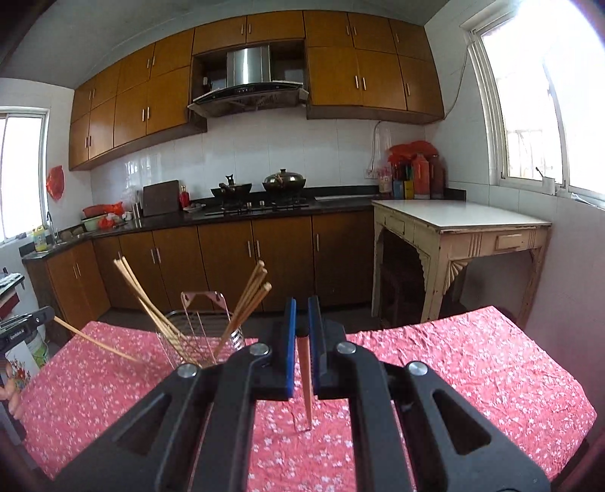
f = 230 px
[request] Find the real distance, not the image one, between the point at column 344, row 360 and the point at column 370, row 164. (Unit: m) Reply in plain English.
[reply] That's roughly 2.05m.
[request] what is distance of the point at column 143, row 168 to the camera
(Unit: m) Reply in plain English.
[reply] The depth is 1.80m.
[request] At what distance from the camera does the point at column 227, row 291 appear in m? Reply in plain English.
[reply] Approximately 1.55m.
